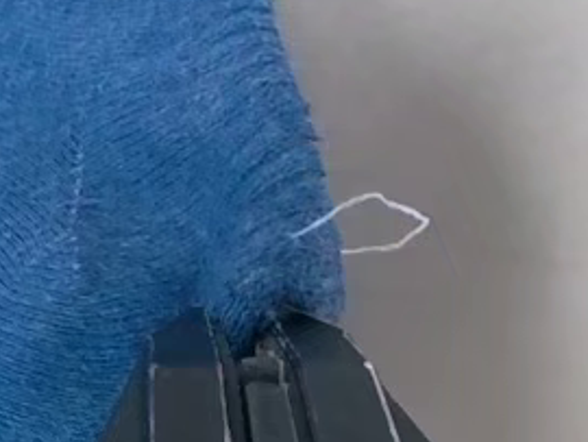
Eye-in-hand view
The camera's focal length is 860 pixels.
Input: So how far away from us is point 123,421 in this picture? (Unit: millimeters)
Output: approx. 70 mm
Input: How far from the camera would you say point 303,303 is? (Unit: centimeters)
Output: approx. 8.9 cm
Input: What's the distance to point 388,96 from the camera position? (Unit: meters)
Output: approx. 0.126 m
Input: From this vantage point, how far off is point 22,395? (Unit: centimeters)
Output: approx. 9.8 cm
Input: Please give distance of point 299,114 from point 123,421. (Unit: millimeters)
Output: approx. 44 mm
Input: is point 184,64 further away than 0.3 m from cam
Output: nope
